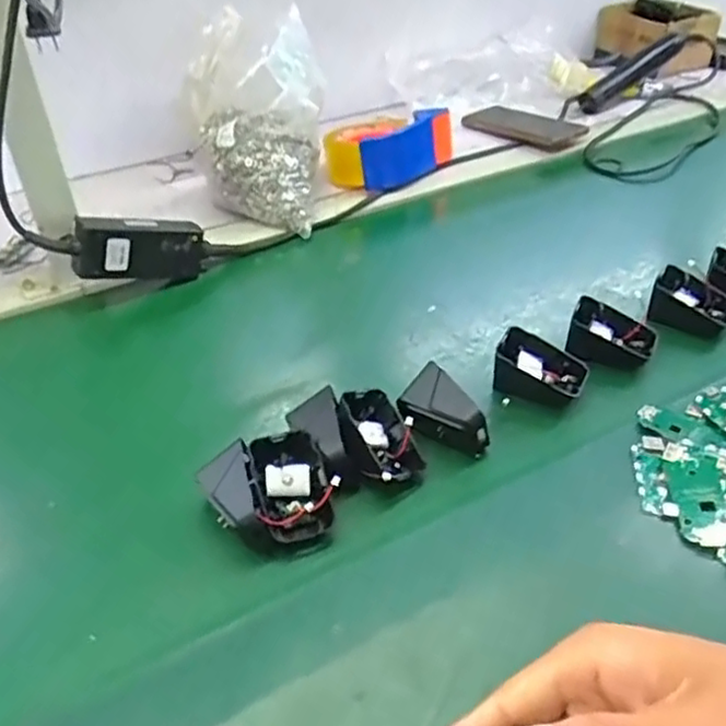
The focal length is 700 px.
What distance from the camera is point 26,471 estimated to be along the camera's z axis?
2.205 ft

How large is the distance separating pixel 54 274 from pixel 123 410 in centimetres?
14.8

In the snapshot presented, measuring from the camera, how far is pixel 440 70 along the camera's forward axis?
102.5 centimetres

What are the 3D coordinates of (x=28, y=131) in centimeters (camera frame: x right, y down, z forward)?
(-27.8, -19.2, 58.6)

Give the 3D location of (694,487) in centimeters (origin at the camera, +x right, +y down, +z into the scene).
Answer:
(21.4, 8.0, 45.5)

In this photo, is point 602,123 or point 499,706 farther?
point 602,123

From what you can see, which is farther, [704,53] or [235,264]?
[704,53]

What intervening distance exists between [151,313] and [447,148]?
420 millimetres

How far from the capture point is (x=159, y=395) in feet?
2.29

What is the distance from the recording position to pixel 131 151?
986 millimetres

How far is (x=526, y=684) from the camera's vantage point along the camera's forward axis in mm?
255

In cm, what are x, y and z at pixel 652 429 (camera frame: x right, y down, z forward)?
(20.6, 4.7, 50.1)

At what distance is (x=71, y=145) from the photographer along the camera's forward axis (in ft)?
3.18

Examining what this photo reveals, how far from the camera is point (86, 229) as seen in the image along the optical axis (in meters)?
0.62

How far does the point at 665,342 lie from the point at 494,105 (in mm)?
578

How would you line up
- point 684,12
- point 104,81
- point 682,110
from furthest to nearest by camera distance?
point 684,12 → point 682,110 → point 104,81

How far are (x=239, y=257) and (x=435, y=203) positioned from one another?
289 millimetres

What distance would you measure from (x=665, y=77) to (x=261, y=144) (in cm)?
70.7

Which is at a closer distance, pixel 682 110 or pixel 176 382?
pixel 176 382

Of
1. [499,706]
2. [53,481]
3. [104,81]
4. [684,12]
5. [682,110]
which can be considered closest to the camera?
[499,706]

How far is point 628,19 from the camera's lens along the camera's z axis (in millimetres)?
1116

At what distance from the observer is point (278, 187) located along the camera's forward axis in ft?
2.46

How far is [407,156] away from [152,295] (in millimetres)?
348
